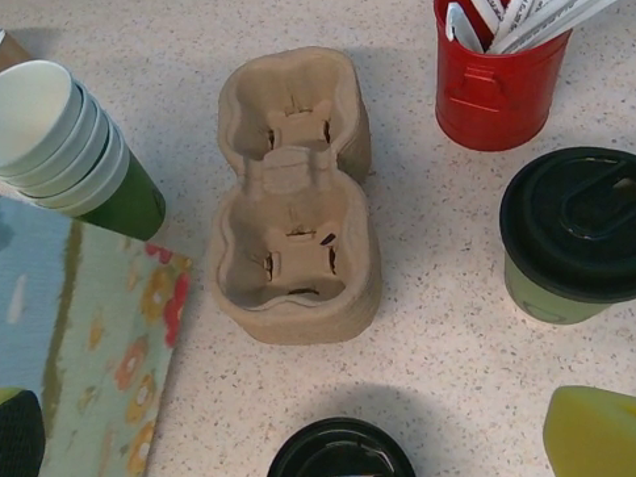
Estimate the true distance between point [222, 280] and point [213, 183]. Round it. About 18 cm apart.
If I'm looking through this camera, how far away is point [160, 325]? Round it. 38 cm from the camera.
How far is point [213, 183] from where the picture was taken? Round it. Estimated at 48 cm.
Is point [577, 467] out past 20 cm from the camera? nope
